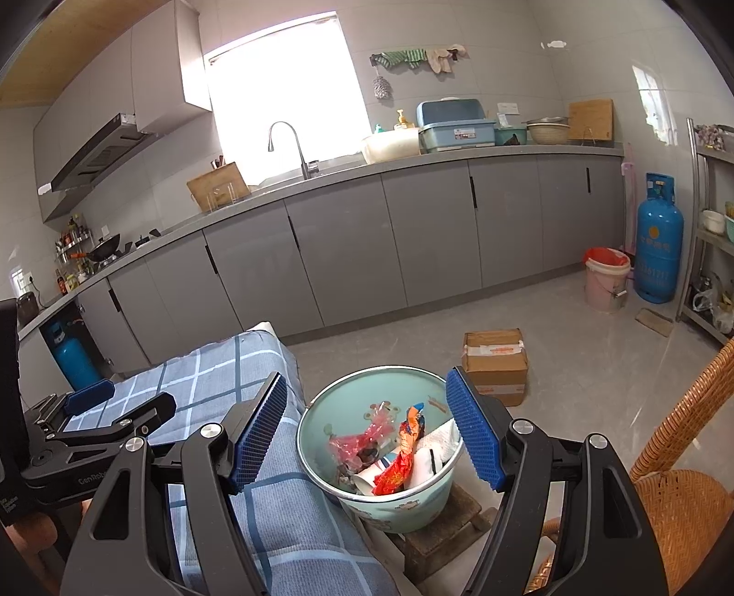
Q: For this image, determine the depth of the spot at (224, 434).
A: 3.0 inches
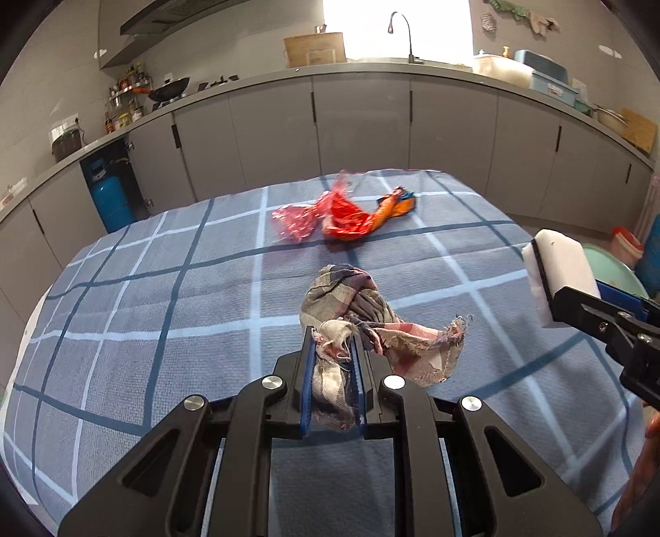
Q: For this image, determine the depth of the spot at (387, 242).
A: 11.7 inches
